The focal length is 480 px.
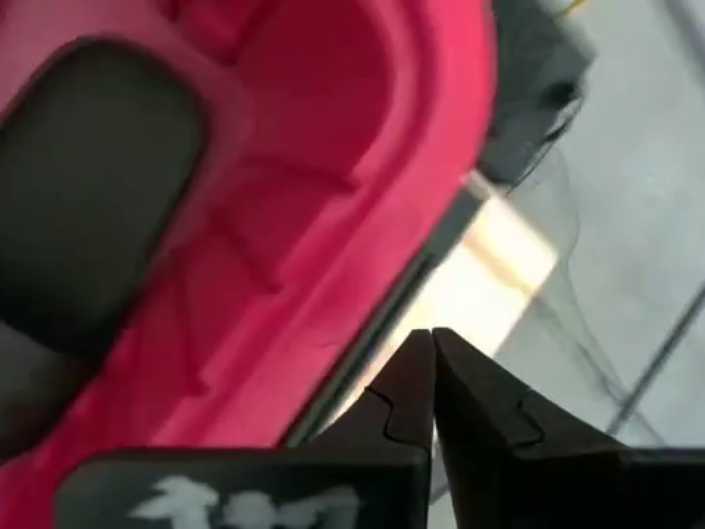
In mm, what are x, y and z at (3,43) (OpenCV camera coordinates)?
(-156, -99, 224)

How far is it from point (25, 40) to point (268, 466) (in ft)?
0.869

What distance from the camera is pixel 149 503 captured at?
0.037m

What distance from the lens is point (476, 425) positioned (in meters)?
0.069

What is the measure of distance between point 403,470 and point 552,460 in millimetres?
20

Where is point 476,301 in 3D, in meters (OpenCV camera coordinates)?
(0.105, 0.032, 0.398)

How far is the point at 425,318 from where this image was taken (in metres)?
0.380

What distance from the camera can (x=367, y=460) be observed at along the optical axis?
0.113 ft

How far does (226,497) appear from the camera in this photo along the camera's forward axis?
1.42 inches

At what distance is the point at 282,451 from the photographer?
35 millimetres

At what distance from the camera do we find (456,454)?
8.0 cm

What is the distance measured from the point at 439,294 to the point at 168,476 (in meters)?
0.355

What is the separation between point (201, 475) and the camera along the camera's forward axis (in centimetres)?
3.6

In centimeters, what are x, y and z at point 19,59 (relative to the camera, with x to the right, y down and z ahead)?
(-15.1, -9.3, 22.7)

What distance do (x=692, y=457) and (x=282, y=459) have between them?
0.030 metres

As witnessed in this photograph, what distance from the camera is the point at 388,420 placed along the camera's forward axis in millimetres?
63
